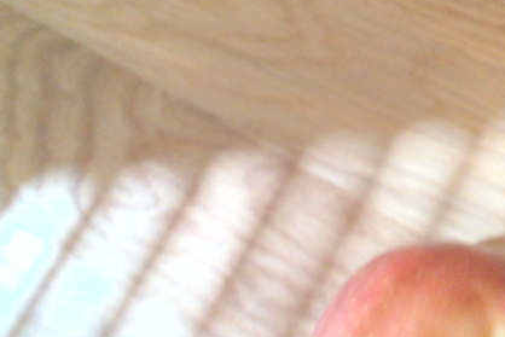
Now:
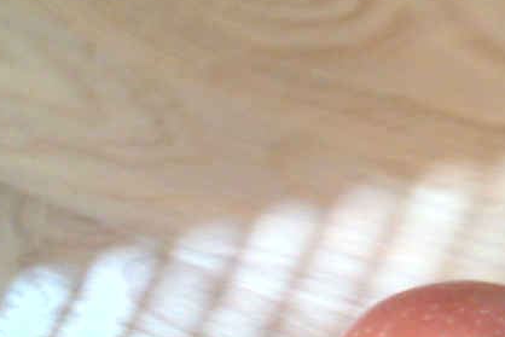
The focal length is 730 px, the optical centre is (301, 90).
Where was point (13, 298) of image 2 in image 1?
[118, 195]
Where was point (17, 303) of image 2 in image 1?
[122, 202]
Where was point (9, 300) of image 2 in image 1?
[112, 196]
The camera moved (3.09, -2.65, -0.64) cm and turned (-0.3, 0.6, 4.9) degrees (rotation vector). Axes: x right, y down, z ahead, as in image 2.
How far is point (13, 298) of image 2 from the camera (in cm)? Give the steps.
In image 1: (118, 195)
Lens distortion: small
With the camera's turn undone = (118, 195) rotated by (0.3, -0.6, -4.9) degrees = (120, 207)
Shift in x = 120 - 13 = 107 px
Pixels from centre = 120 - 301 = -181 px
Depth = (focal length * move right - pixels from centre * move ahead) / shift = (730 * 3.09 - (-181) * (-0.64)) / 107 = (2255.7 - 115.84) / 107 = 2139.86 / 107 = 20.0 cm
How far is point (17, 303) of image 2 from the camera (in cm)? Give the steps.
In image 1: (122, 202)
Lens distortion: small
With the camera's turn undone = (122, 202) rotated by (0.3, -0.6, -4.9) degrees = (124, 214)
Shift in x = 124 - 17 = 107 px
Pixels from centre = 124 - 301 = -177 px
Depth = (focal length * move right - pixels from centre * move ahead) / shift = (730 * 3.09 - (-177) * (-0.64)) / 107 = (2255.7 - 113.28) / 107 = 2142.42 / 107 = 20.0 cm
